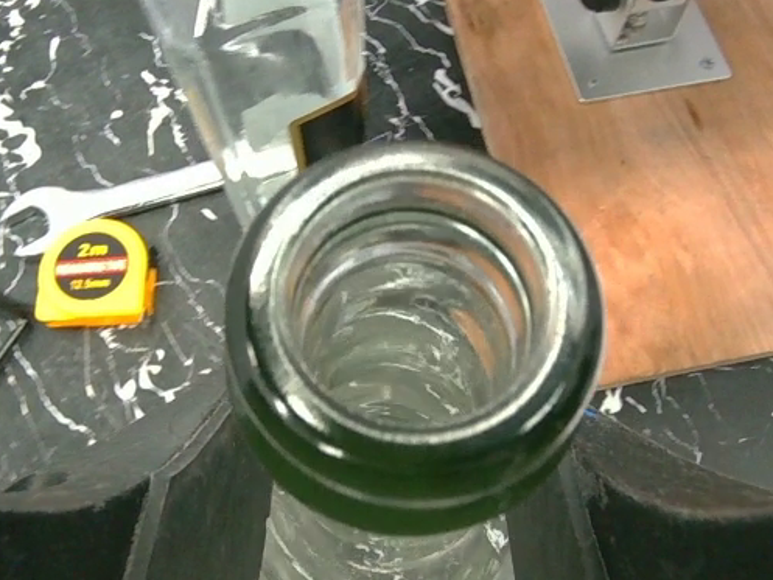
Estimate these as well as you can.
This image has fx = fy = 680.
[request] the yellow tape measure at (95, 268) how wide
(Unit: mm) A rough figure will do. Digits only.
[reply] 59
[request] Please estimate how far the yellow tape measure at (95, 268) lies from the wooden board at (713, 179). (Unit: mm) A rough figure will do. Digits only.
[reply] 347
